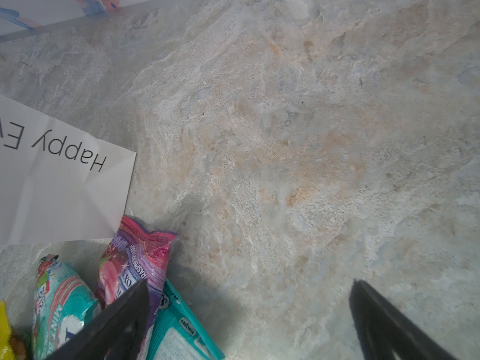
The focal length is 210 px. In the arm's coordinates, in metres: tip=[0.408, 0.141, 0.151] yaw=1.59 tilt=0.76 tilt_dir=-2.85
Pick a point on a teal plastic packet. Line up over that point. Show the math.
Teal plastic packet: pixel (180, 339)
Where the gripper would land: (287, 258)
Gap right in the picture ≈ -0.101 m
Gap up in the picture ≈ -0.069 m
Picture right, in the arm's axes = (cos(yaw), sin(yaw)) = (cos(1.59), sin(1.59)) = (-0.019, 1.000)
Picture up, in the arm's axes = (-sin(yaw), cos(yaw)) = (-1.000, -0.019)
Move = gap right × picture right + gap up × picture up = -0.101 × (-0.019, 1.000) + (-0.069) × (-1.000, -0.019) = (0.071, -0.100) m
Target = tip + move = (0.408, 0.141) + (0.071, -0.100) = (0.479, 0.041) m
Distance to move = √(0.071² + (-0.100)²) = 0.123 m
Lined up before moving (within 0.02 m)? 0.123 ≥ 0.02, so no
